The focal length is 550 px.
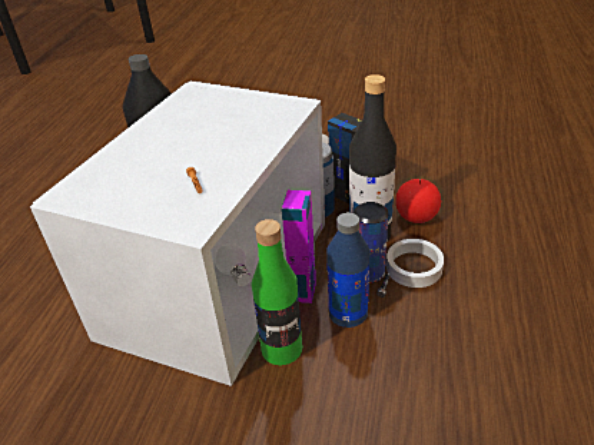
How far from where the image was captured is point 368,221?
82.6 cm

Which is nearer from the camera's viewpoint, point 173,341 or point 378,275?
point 173,341

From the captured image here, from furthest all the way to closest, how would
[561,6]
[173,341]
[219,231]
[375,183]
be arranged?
[561,6] > [375,183] > [173,341] > [219,231]

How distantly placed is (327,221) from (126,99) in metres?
0.407

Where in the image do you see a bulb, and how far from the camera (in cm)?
(234, 263), 88.4 cm

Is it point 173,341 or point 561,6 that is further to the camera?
point 561,6

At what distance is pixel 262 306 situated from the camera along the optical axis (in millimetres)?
724

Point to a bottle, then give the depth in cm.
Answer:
(372, 153), 85.8 cm

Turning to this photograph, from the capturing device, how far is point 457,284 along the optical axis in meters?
0.895

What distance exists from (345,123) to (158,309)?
473 mm

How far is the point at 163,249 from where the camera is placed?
64.0 cm

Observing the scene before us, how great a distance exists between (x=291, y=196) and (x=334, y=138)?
263 mm

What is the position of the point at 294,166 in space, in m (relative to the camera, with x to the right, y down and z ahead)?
(-0.005, -0.096, 0.956)

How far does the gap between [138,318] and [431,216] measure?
530 mm

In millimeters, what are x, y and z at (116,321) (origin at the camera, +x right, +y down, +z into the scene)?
(-250, 137, 785)

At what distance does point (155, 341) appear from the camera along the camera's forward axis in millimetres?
778

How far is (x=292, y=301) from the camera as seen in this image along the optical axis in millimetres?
727

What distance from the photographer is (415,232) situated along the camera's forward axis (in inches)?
39.41

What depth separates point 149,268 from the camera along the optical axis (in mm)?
674

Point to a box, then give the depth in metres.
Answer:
[299,241], 0.803 metres
